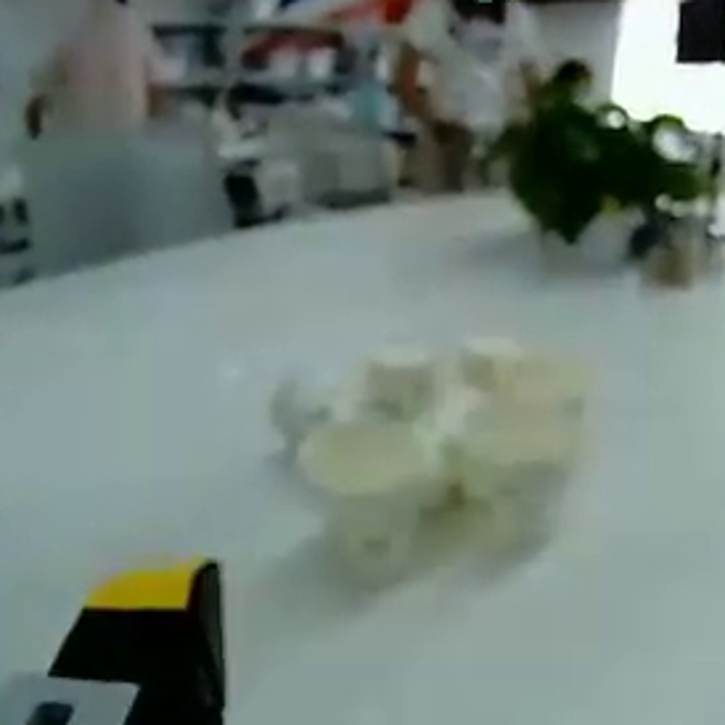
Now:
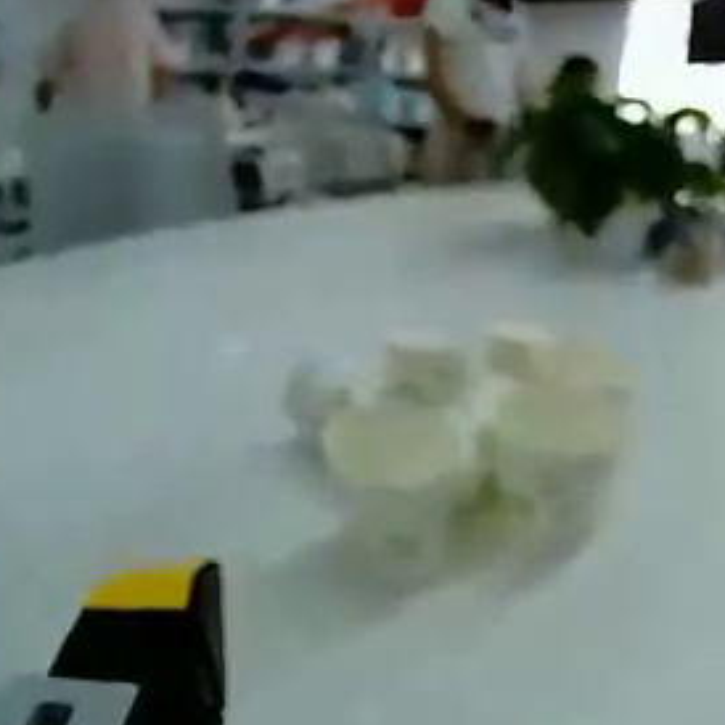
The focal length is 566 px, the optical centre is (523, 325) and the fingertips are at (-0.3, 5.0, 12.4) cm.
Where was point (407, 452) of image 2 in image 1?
[377, 464]
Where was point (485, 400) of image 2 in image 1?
[451, 414]
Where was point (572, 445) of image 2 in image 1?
[525, 455]
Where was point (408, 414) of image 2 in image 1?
[380, 428]
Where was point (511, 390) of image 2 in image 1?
[479, 402]
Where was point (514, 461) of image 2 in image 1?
[478, 470]
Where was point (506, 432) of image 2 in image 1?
[471, 443]
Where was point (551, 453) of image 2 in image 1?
[509, 464]
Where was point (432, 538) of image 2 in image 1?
[402, 539]
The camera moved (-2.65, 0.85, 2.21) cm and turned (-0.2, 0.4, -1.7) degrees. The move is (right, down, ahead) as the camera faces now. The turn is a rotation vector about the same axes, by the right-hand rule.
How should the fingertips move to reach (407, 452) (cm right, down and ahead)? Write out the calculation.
In image 1: (377, 464)
Lens distortion: too large to triangulate
Depth by eye ≈ 26.9 cm
Right of the camera ≈ -5.7 cm
Down from the camera ≈ 6.3 cm
Offset = (right, down, depth) − fingertips = (-5.7, 6.3, 26.9) − (-0.3, 5.0, 12.4) = (-5.4, 1.3, 14.5) cm
Would the fingertips close on that exact spot? no
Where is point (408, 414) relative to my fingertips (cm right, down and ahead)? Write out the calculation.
In image 1: (380, 428)
Lens distortion: too large to triangulate
Depth by eye ≈ 29.9 cm
Right of the camera ≈ -6.2 cm
Down from the camera ≈ 4.8 cm
Offset = (right, down, depth) − fingertips = (-6.2, 4.8, 29.9) − (-0.3, 5.0, 12.4) = (-5.9, -0.2, 17.5) cm
Would the fingertips close on that exact spot? no
